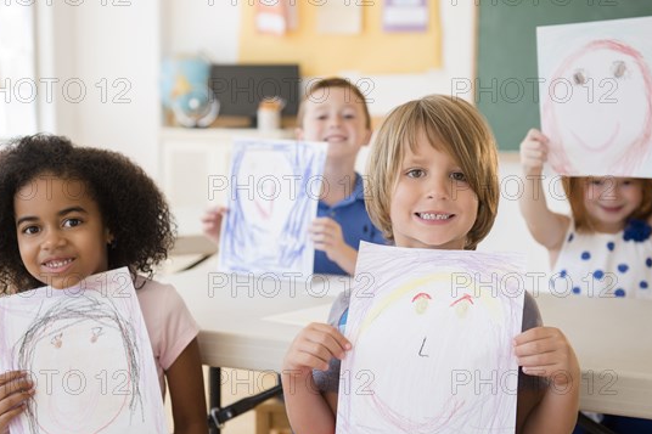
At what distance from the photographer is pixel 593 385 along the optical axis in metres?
1.05

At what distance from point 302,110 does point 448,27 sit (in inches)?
98.7

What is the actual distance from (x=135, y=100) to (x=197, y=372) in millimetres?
4107

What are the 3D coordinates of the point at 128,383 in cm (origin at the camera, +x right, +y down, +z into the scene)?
(-28, 23, 111)

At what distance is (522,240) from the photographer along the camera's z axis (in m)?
3.80

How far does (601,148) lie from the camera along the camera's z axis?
1573 mm

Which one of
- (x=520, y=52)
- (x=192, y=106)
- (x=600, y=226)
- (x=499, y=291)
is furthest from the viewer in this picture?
(x=192, y=106)

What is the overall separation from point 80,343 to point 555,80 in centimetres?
104

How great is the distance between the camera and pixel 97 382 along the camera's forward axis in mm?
1110

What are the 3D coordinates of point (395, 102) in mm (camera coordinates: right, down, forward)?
(403, -658, 4549)

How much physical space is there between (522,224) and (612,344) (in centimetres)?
263

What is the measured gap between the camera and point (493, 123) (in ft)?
12.8

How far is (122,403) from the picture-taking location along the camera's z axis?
110 centimetres

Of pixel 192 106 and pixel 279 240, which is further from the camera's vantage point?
pixel 192 106

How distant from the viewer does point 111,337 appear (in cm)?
112

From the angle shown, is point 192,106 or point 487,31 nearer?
point 487,31

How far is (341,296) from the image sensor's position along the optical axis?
112 centimetres

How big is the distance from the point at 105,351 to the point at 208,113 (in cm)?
386

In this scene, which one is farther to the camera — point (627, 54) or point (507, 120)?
point (507, 120)

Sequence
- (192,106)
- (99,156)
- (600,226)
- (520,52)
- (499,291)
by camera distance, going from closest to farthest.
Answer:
(499,291) → (99,156) → (600,226) → (520,52) → (192,106)

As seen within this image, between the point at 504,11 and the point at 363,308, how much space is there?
317 cm

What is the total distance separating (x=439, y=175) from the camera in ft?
3.45

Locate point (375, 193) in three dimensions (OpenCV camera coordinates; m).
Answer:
(0.07, -0.03, 1.13)
